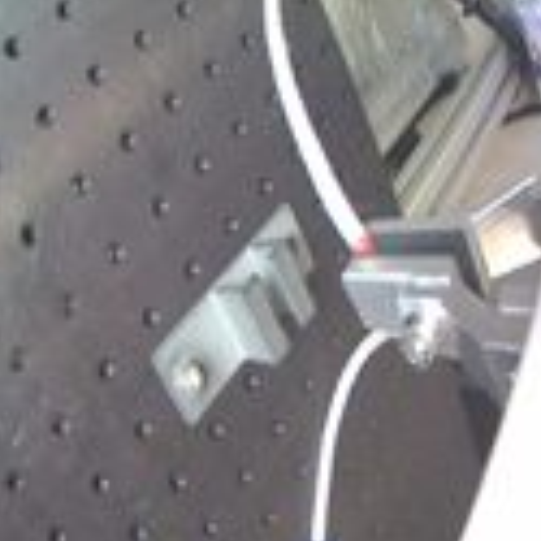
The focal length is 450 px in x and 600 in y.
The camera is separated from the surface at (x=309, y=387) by 23.4 cm.
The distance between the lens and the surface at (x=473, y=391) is 87.6 cm.
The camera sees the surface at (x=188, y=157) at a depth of 19.3 cm.
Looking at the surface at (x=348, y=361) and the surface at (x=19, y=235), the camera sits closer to the surface at (x=19, y=235).
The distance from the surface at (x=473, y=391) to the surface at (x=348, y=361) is 74.8 cm.
